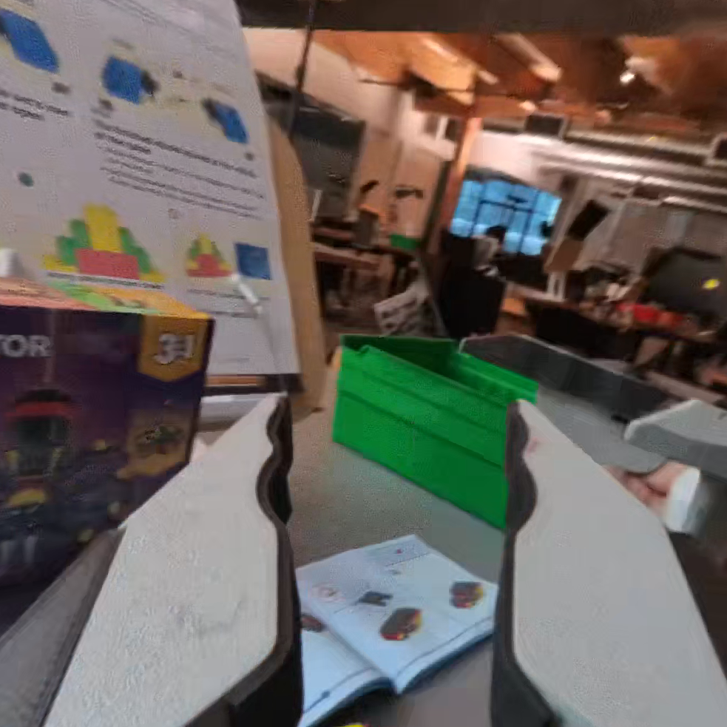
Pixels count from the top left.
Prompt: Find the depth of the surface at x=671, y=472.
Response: approx. 0.232m

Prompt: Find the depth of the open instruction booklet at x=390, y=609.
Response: approx. 0.319m

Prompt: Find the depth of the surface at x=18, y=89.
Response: approx. 0.348m

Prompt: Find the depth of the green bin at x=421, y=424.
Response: approx. 0.518m

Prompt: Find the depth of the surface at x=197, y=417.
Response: approx. 0.303m

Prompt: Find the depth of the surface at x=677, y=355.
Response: approx. 4.460m

